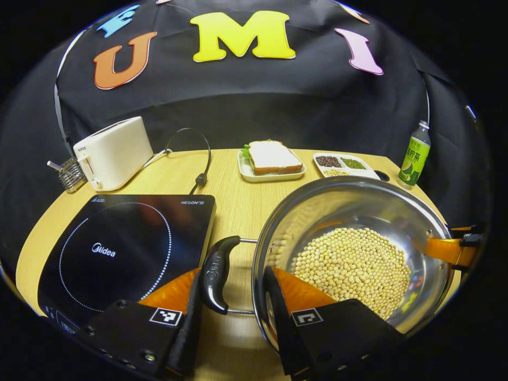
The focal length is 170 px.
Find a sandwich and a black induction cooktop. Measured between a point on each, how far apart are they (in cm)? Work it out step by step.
Sandwich: pixel (273, 159), depth ≈ 33.8 cm
Black induction cooktop: pixel (132, 243), depth ≈ 16.6 cm
Gap across the image ≈ 24.3 cm
Depth gap = 33.8 − 16.6 = 17.2 cm
Distance = √(gap across the image² + depth gap²) = √(24.3² + 17.2²) = 29.8 cm
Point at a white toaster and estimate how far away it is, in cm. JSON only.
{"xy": [115, 151], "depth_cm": 30.4}
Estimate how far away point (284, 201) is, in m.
0.17
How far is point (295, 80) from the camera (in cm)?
41.4
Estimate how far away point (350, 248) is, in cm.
17.5
